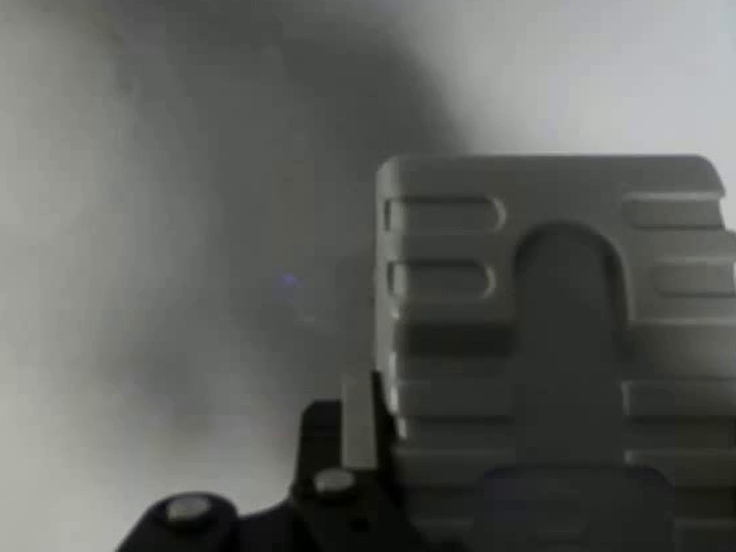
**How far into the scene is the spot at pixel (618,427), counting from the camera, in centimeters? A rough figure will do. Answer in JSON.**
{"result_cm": 15}

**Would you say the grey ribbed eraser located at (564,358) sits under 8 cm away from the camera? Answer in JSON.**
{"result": false}

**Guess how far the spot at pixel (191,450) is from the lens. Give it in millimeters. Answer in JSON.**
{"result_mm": 314}

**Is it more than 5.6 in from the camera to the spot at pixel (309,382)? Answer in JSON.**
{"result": true}

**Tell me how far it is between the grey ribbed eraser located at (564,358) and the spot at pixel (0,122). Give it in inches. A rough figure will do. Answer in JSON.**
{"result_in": 9}

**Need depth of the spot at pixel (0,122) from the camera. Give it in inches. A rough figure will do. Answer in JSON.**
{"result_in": 12}

